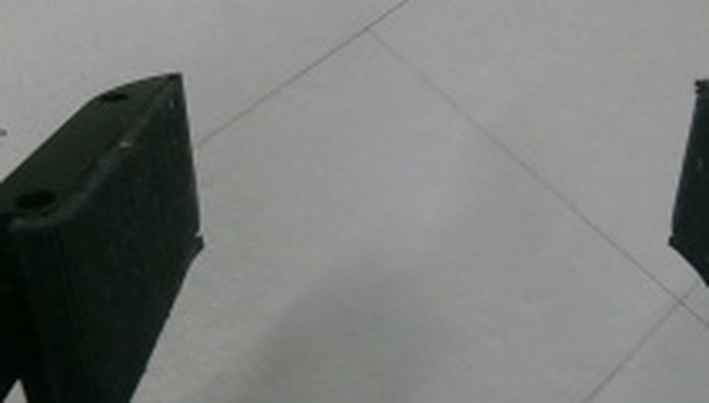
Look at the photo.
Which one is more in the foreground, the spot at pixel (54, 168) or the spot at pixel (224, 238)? the spot at pixel (54, 168)
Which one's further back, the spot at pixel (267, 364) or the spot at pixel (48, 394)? the spot at pixel (267, 364)
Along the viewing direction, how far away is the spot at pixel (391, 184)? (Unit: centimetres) 15.3 centimeters
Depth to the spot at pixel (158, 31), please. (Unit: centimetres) 17.3 centimeters
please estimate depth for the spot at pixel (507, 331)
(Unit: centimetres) 13.8 centimeters
